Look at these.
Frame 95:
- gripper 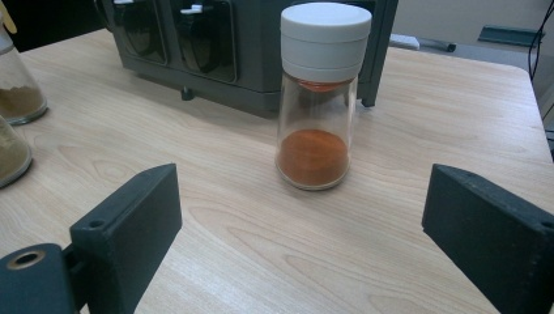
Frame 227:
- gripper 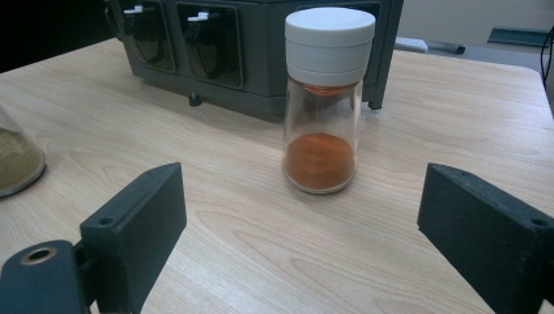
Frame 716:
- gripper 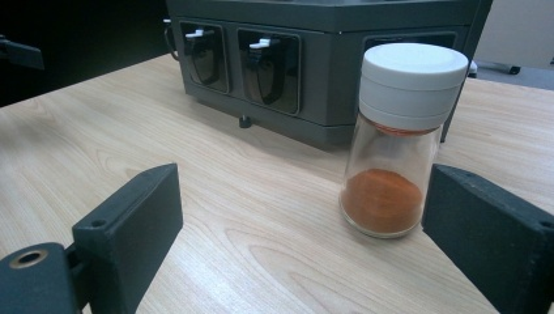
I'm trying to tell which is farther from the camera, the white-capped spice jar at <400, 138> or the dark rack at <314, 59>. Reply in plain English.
Farther: the dark rack
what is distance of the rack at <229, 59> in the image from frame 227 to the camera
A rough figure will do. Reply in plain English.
I'd say 26 cm.
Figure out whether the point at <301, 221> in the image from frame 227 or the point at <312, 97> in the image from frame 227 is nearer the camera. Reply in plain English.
the point at <312, 97> in the image from frame 227
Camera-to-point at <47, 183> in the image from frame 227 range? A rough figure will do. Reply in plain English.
It's 23 cm away.
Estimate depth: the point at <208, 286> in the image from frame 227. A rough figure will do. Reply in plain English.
The point at <208, 286> in the image from frame 227 sits about 16 cm away.
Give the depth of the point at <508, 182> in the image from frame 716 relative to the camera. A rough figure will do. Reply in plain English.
The camera is 23 cm from the point at <508, 182> in the image from frame 716.
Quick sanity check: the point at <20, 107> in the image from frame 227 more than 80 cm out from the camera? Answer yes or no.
no
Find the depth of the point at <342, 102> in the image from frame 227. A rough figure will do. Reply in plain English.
That's 17 cm.
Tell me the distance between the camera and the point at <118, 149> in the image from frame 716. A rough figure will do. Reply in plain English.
31 cm.
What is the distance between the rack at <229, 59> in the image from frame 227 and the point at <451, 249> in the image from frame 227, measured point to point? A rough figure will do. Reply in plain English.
Around 23 cm.
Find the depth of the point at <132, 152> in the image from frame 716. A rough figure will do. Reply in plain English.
30 cm, roughly.
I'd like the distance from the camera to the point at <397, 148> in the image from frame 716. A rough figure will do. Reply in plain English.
Roughly 15 cm.
